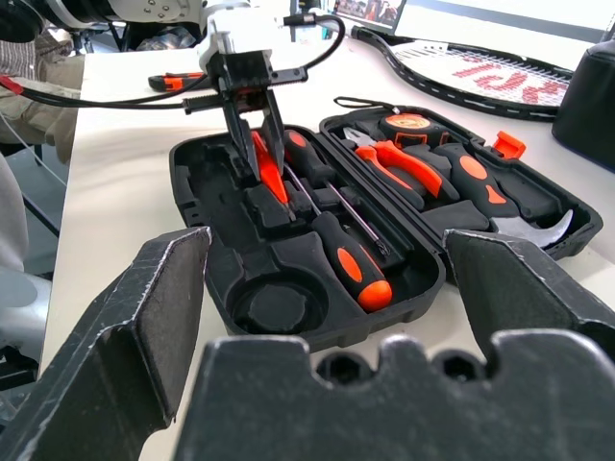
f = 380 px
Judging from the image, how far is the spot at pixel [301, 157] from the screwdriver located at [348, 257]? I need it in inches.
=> 5.1 inches
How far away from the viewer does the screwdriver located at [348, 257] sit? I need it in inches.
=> 9.6 inches
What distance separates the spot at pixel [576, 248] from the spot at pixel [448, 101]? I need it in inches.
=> 13.3 inches
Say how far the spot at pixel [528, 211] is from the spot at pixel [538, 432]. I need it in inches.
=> 11.6 inches
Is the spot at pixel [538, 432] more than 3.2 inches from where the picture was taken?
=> no
